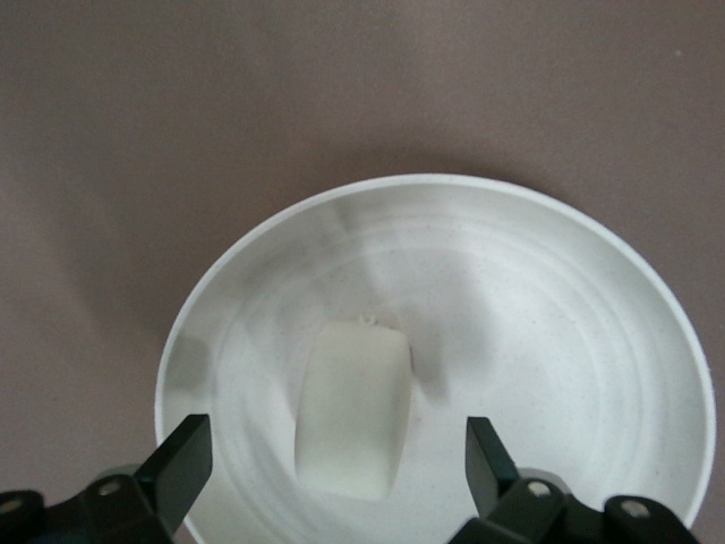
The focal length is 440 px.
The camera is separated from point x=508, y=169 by 15.7 cm.
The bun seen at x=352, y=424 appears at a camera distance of 14.7 cm.
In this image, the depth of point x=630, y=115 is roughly 15.0 cm.
